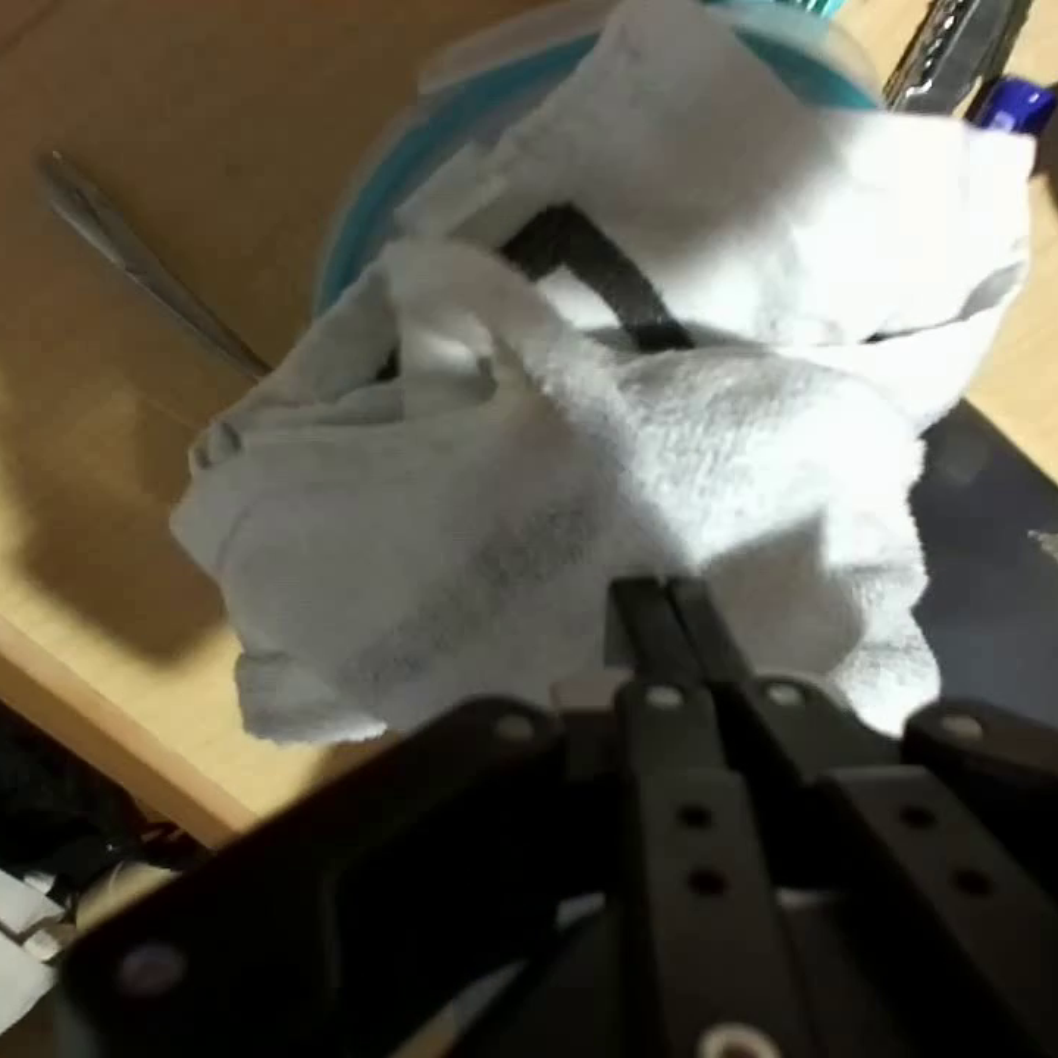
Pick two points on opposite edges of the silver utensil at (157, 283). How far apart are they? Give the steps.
True size ≈ 8.6 cm
Edge pixels: (37, 158), (235, 365)
Size in the image = √((235 − 37)² + (365 − 158)²) = 286 px
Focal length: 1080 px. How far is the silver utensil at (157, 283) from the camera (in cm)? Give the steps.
Depth = focal length × true size / size in the image = 1080 × 8.6 / 286 = 32.5 cm
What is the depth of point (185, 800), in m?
0.52
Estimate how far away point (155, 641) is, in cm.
44.8
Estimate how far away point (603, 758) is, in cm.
12.4
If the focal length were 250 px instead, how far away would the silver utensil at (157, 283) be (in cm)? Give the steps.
Depth = focal length × true size / size in the image = 250 × 8.6 / 286 = 7.5 cm
